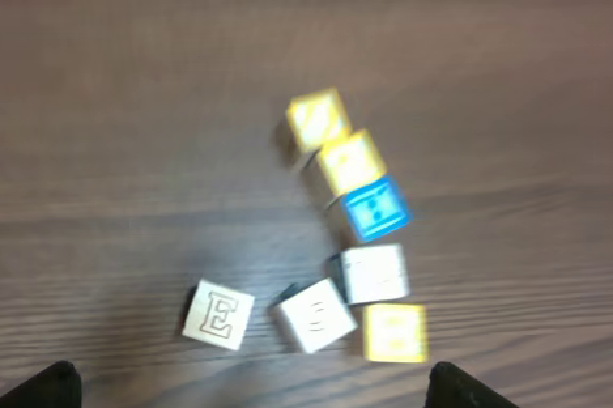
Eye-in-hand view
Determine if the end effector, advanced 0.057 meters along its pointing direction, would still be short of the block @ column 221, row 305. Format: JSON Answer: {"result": true}
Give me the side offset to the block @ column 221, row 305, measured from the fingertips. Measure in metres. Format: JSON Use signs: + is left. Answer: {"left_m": 0.013}
